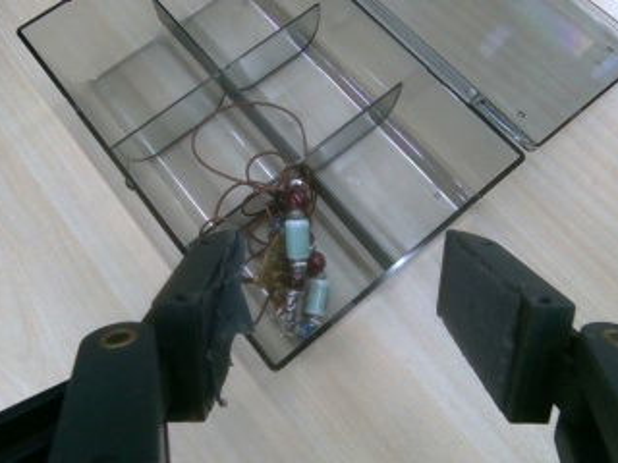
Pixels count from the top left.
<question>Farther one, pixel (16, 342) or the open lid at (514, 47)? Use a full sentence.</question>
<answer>Comparing pixel (16, 342) with the open lid at (514, 47), the object at greater depth is the open lid at (514, 47).</answer>
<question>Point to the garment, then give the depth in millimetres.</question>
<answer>I don't see the garment anywhere in the frame.</answer>
